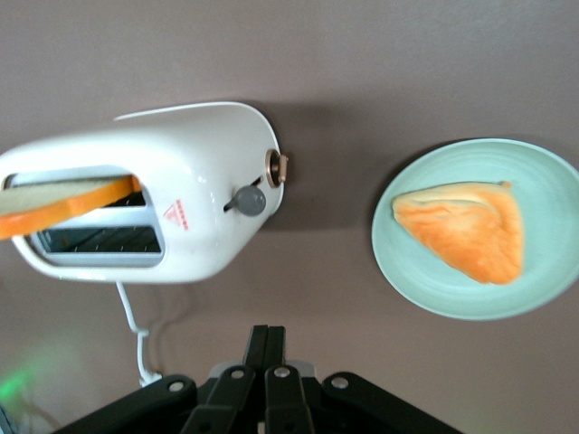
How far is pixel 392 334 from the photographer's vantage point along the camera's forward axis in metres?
0.448

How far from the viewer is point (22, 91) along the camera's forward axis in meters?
0.443

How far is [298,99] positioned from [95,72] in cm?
24.8

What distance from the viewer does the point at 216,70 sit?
1.205 feet

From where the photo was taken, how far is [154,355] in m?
0.593

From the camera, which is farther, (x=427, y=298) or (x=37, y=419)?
(x=37, y=419)

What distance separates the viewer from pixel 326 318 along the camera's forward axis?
0.465 meters

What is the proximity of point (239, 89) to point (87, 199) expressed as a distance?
196 mm

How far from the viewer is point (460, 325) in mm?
417

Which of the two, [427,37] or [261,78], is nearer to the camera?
[427,37]

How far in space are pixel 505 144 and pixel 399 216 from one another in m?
0.114

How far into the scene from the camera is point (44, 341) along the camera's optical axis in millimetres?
662

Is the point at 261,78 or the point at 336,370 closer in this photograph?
the point at 261,78

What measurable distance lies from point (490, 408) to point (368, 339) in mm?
184

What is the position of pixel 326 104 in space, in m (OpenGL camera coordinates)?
(0.033, 0.115, -0.353)

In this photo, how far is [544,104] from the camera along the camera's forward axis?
0.305 metres

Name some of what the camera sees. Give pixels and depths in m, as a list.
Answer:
- small grey round button (250, 201): 0.258 m

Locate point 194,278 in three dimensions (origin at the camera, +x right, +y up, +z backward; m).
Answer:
(-0.080, -0.049, -0.282)
